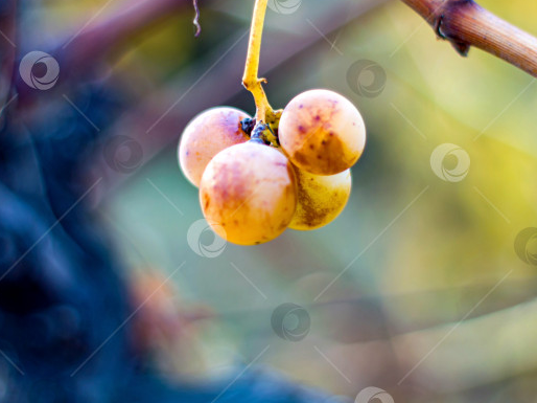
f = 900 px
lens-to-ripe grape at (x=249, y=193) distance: 0.13 meters
